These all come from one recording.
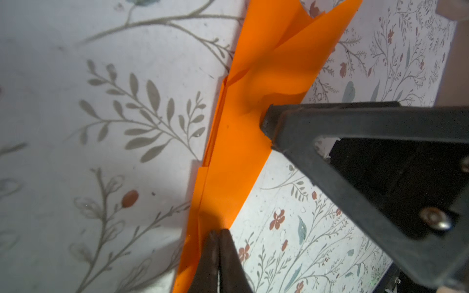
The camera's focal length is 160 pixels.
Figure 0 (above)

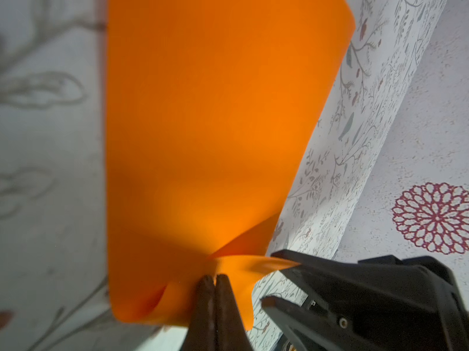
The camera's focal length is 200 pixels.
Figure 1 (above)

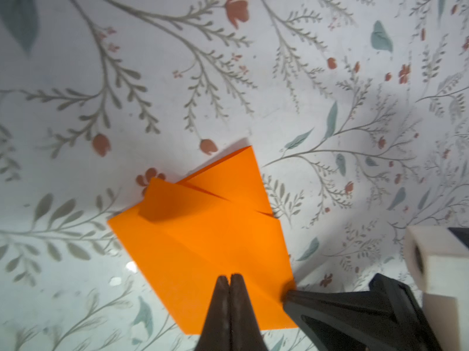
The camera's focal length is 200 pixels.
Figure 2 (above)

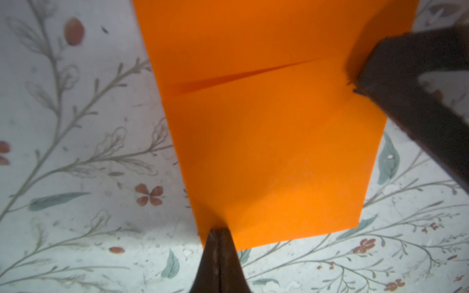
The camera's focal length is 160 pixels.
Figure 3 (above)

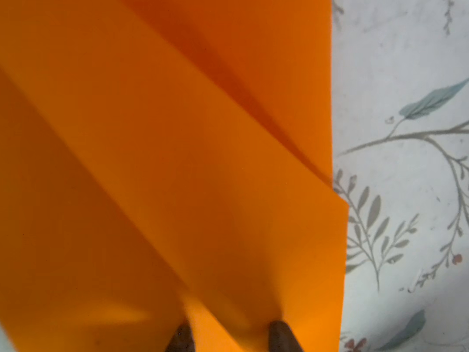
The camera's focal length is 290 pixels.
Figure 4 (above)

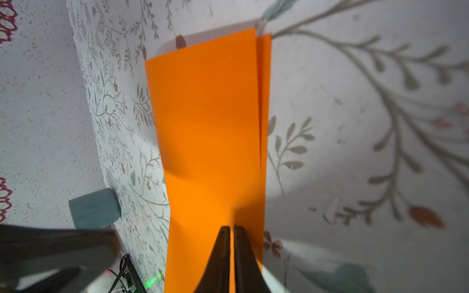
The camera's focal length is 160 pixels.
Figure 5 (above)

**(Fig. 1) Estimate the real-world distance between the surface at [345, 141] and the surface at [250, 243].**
Approx. 162 mm.

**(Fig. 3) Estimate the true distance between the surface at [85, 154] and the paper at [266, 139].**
Approx. 78 mm.

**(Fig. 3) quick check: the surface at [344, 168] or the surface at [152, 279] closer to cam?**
The surface at [344, 168].

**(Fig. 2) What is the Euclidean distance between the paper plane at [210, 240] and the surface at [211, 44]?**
Approx. 114 mm.

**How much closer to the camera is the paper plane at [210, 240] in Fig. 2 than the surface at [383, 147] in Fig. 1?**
466 mm.

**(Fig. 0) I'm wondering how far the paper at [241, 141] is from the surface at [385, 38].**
Approx. 203 mm.

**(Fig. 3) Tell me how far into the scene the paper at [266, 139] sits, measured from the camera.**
Approx. 75 mm.

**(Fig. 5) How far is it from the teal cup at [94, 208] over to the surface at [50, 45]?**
Approx. 367 mm.

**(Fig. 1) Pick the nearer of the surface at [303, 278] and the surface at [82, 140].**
The surface at [82, 140].

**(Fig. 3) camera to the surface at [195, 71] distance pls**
Approx. 61 mm.

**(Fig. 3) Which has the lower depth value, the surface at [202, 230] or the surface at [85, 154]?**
The surface at [85, 154].

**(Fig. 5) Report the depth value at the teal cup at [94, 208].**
Approx. 334 mm.

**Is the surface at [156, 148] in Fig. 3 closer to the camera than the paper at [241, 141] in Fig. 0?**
Yes.

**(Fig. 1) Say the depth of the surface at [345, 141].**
Approx. 217 mm.

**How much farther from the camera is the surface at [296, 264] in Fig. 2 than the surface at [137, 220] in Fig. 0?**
108 mm.

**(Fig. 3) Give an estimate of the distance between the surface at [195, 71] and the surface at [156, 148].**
Approx. 34 mm.

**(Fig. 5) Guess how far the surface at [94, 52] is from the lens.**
Approx. 255 mm.

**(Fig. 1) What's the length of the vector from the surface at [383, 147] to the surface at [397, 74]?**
Approx. 337 mm.

